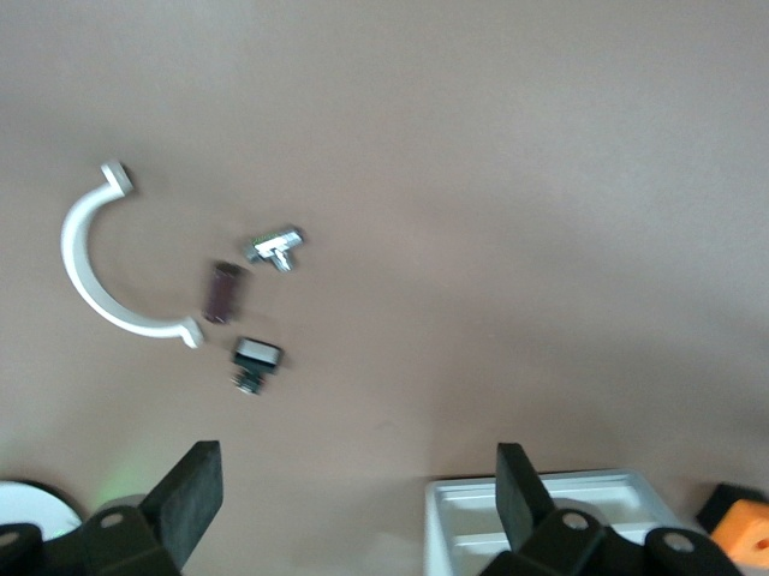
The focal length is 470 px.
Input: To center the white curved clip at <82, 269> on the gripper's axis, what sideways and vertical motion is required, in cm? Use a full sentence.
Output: For a straight-on approach to the white curved clip at <82, 269>, shift the end effector 30.8 cm left and 5.9 cm up.
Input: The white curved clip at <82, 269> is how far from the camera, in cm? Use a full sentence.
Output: The white curved clip at <82, 269> sits 47.9 cm from the camera.
